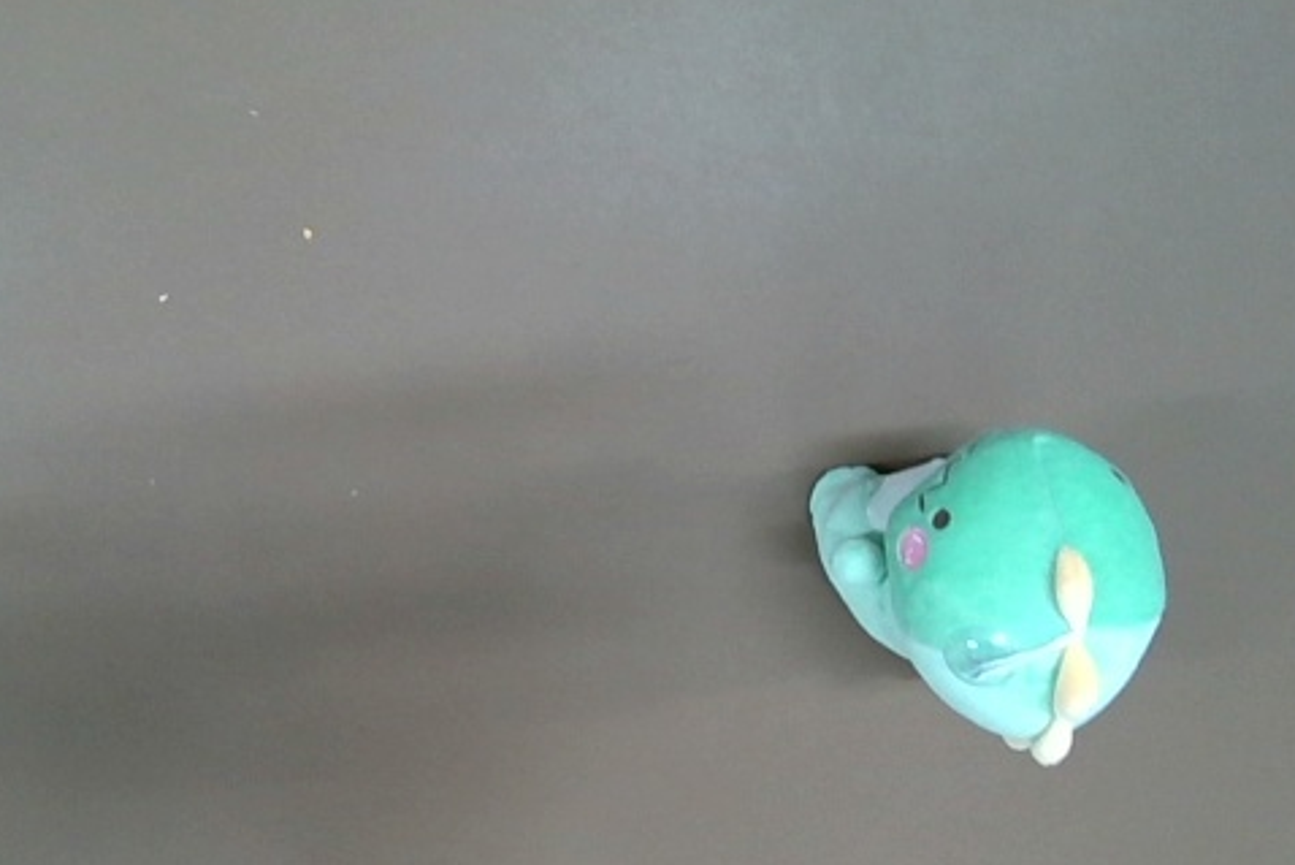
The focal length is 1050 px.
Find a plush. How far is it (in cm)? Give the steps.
Location: (998, 559)
Edges: (907, 659), (1086, 448)
Size in pixels = √((1086 − 907)² + (659 − 448)²) = 277 px
Actual size ≈ 10.6 cm
Depth = focal length × actual size ÷ size in pixels = 1050 × 10.6 ÷ 277 = 40.2 cm
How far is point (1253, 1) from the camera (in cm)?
47.3
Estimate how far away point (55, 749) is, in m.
0.620
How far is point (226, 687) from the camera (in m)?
0.603
